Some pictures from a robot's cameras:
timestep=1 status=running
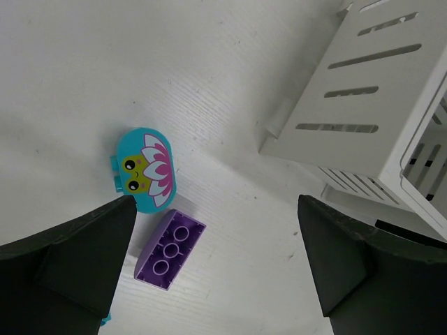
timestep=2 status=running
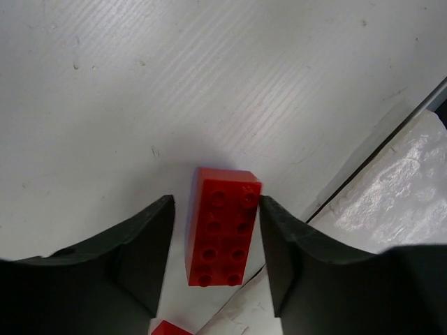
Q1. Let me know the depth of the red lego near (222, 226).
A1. About 14.2 cm

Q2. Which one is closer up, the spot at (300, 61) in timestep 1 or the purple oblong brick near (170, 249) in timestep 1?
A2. The purple oblong brick near (170, 249) in timestep 1

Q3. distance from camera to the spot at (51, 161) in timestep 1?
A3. About 19.8 cm

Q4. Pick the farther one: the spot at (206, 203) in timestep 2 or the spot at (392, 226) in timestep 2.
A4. The spot at (392, 226) in timestep 2

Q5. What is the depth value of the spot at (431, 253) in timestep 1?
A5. About 6.7 cm

